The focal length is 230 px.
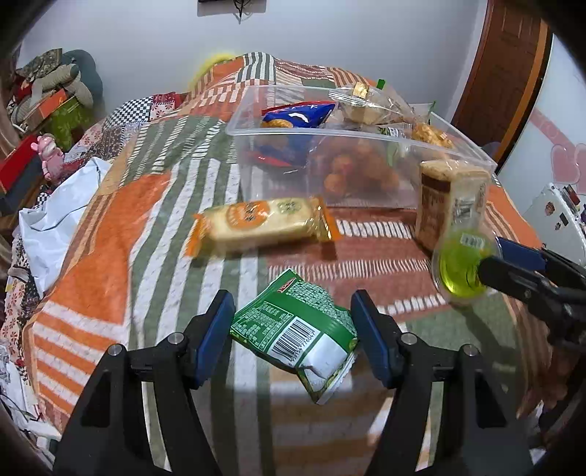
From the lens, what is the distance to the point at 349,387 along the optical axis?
0.316ft

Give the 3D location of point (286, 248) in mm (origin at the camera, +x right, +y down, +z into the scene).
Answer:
(-5, 8, 159)

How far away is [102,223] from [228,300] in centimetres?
21.6

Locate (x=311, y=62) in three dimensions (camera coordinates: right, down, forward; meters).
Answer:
(0.120, -1.180, 1.188)

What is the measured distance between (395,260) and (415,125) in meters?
0.163

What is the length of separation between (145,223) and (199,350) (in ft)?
0.477

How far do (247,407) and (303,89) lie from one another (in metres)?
0.306

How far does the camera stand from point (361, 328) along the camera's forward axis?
0.096 metres

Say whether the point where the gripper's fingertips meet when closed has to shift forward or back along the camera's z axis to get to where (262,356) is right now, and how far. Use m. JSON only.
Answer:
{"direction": "back", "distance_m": 0.023}

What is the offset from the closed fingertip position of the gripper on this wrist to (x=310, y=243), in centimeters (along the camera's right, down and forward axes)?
(1.3, -3.0, 3.3)

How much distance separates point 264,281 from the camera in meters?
0.141

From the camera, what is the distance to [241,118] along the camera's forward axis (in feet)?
0.509

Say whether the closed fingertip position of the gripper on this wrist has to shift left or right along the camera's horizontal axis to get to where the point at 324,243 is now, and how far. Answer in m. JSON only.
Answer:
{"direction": "right", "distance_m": 0.023}

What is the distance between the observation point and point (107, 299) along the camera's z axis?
12.2cm

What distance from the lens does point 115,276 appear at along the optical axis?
13.2cm

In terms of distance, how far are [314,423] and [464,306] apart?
0.420 feet

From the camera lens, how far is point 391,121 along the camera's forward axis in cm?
16.7

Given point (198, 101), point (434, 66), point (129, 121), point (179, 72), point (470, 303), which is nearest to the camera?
point (470, 303)

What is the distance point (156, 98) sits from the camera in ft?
2.158

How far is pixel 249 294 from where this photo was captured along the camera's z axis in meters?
0.133

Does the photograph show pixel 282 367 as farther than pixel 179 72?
No

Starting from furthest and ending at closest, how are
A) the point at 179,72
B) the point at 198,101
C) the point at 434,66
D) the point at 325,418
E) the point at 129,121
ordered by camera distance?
1. the point at 434,66
2. the point at 179,72
3. the point at 129,121
4. the point at 198,101
5. the point at 325,418

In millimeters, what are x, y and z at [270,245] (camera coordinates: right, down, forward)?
(-16, 6, 159)

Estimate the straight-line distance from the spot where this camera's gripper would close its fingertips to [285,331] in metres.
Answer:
0.032

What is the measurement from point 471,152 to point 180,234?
0.303 meters

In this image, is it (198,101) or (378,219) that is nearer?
(378,219)
